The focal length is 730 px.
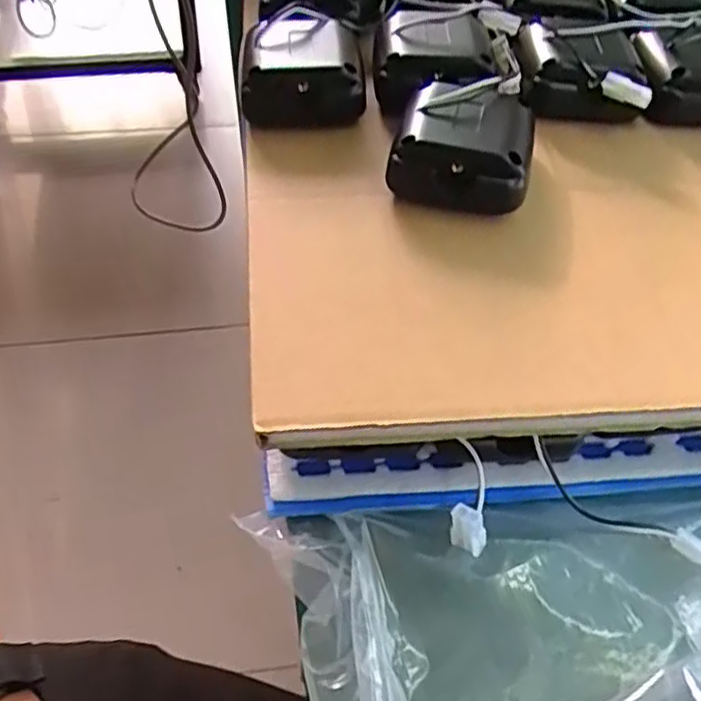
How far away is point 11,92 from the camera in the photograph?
79.55 inches

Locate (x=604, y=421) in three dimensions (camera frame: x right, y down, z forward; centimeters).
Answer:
(9.8, 2.7, 28.2)

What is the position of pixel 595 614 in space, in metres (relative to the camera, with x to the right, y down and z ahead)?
(0.091, 0.098, 0.274)

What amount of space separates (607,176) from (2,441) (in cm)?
139.6

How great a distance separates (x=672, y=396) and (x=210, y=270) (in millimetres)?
1003

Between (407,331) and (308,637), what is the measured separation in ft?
0.417

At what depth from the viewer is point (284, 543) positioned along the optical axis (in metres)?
0.303

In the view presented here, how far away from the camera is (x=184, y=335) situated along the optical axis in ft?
4.465

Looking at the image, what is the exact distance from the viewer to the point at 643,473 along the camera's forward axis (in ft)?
1.096

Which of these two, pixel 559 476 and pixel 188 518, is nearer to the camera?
pixel 559 476

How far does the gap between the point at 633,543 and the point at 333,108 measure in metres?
0.252

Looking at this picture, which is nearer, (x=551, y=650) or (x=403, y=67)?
(x=551, y=650)

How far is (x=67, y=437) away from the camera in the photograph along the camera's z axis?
149.3cm

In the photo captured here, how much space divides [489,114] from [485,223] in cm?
5.3

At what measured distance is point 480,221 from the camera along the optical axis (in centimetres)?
34.2

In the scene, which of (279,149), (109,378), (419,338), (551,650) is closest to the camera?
(551,650)

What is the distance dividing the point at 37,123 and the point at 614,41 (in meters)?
2.044

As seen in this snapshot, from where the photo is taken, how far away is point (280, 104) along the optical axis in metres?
0.377

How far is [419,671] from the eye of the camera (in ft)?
0.894

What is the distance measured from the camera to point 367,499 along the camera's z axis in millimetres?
315

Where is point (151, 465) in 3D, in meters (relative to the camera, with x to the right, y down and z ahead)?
(-0.426, 0.246, 1.570)

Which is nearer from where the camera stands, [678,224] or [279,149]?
[678,224]

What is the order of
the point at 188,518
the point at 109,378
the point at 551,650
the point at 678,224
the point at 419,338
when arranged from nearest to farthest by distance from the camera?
1. the point at 551,650
2. the point at 419,338
3. the point at 678,224
4. the point at 109,378
5. the point at 188,518
